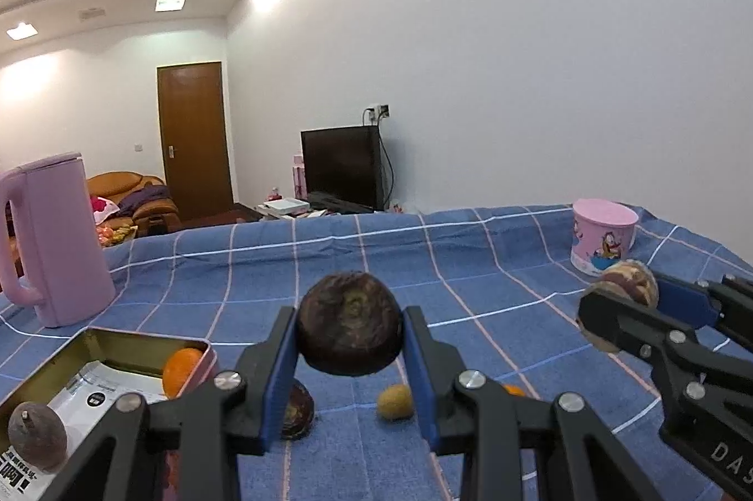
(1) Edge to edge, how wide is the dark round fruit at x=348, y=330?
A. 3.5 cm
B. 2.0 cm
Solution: A. 3.5 cm
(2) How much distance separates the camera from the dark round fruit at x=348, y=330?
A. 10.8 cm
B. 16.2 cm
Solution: A. 10.8 cm
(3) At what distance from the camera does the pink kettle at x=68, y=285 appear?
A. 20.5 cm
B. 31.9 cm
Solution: B. 31.9 cm
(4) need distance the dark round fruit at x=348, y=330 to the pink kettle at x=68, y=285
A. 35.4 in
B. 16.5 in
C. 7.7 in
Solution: B. 16.5 in
